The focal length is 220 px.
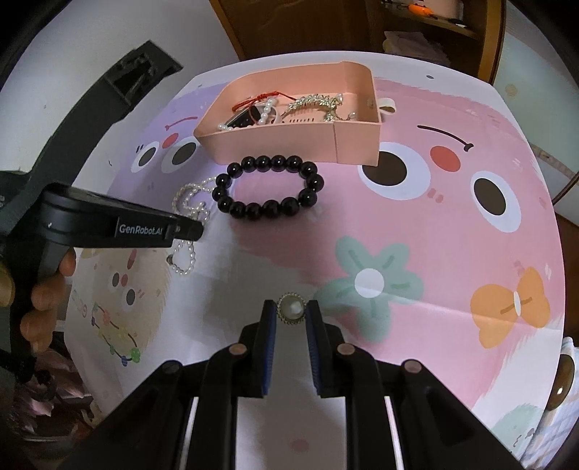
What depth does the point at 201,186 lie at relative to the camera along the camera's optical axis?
0.212 m

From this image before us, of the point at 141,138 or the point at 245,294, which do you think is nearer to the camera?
the point at 245,294

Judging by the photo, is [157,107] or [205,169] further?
[157,107]

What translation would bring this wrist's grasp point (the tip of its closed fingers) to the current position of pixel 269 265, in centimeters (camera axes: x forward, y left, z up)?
(3.7, 1.7, 2.4)

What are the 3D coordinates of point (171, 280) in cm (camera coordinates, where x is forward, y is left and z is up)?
(18.5, 11.1, -2.9)

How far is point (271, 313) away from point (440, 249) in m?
0.131

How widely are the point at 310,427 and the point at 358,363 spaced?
3.74 inches

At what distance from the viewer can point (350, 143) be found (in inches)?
6.24

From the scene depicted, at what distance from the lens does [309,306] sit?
114mm

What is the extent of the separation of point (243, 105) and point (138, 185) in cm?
19.2

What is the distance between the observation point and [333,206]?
0.564ft

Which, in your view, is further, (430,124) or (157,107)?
(157,107)

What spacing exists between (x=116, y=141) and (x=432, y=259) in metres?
0.998

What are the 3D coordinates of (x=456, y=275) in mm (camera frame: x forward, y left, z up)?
(129, -123, -20)

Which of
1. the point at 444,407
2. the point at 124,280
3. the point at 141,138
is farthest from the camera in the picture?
the point at 141,138

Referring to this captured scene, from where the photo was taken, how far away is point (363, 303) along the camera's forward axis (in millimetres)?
141

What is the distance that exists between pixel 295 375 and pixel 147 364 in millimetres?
148

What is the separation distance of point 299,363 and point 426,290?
0.101 meters

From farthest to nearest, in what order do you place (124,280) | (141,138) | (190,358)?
(141,138) → (124,280) → (190,358)

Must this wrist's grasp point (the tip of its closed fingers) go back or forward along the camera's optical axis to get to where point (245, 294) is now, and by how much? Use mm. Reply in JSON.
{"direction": "forward", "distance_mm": 34}

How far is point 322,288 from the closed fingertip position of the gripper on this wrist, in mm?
32

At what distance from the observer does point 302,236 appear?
0.169 meters

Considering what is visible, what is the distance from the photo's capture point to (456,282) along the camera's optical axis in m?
0.128

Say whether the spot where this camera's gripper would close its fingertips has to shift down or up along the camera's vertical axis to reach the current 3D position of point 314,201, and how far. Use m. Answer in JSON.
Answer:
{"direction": "up", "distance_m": 0.074}

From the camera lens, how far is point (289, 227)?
0.572 feet

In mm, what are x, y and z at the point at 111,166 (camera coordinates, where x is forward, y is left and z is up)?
(602, 690, 321)

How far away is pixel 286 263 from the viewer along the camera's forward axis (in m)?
0.164
